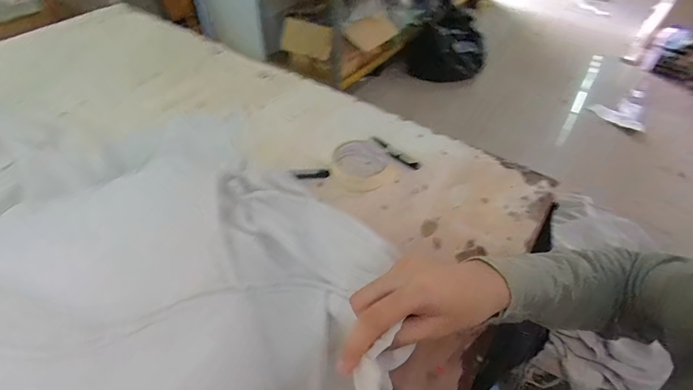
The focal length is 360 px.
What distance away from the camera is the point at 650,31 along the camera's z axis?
76.40 inches

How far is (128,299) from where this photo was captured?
13.91 inches

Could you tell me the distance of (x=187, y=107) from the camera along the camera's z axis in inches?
25.93

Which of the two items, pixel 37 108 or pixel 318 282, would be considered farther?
pixel 37 108

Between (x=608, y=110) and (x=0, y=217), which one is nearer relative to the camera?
(x=0, y=217)

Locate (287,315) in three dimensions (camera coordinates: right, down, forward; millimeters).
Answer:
(-65, 130, 389)

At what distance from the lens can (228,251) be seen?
429 mm

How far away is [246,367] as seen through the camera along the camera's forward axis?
349 millimetres

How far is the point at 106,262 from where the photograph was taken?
1.251 ft

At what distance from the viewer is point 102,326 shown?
1.065ft

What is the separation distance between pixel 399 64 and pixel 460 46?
16.89 inches

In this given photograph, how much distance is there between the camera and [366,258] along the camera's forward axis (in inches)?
15.02

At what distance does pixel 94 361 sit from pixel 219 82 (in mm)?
563

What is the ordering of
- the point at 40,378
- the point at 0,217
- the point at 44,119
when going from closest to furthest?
the point at 40,378
the point at 0,217
the point at 44,119

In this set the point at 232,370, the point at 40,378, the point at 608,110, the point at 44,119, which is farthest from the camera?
the point at 608,110

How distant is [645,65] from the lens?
185.2cm

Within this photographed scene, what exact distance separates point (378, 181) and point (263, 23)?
5.419 ft

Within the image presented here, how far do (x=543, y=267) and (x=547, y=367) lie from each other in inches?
22.30

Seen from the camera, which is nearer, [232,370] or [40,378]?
[40,378]

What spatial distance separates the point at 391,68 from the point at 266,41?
71.7 cm

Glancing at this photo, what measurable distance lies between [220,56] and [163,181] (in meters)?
0.430

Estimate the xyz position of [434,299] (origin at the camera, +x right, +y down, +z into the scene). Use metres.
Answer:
(0.061, 0.072, 0.246)

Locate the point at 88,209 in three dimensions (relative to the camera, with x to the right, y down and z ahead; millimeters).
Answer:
(-324, 18, 447)
